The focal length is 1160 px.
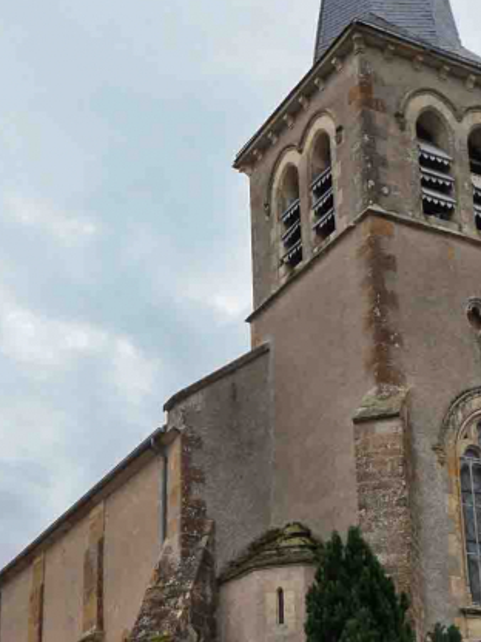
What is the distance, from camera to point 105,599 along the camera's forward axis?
826 inches

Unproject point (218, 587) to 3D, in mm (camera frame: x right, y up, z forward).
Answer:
(-337, -4016, 17223)

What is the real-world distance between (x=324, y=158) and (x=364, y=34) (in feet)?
7.50

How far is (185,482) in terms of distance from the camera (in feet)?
58.4

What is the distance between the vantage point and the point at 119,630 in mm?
20025

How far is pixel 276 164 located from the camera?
22858mm

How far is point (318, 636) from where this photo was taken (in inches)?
566

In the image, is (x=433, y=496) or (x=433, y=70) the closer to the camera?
(x=433, y=496)

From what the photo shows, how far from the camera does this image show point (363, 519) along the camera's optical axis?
1631 cm

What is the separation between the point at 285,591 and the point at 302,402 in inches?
144

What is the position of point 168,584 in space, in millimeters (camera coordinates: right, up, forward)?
(-1070, -3920, 17014)

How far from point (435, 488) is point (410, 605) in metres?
2.07

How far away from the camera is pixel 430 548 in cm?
1645

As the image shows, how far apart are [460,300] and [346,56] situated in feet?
16.5

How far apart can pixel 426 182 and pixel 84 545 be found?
31.8 feet

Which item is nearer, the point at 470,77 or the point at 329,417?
the point at 329,417

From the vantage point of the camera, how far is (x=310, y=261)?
2026 cm

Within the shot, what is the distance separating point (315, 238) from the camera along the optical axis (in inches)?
819

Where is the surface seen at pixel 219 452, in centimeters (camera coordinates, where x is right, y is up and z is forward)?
(-33, -212, 1844)

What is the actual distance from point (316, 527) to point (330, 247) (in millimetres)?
4975

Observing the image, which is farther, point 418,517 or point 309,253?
point 309,253
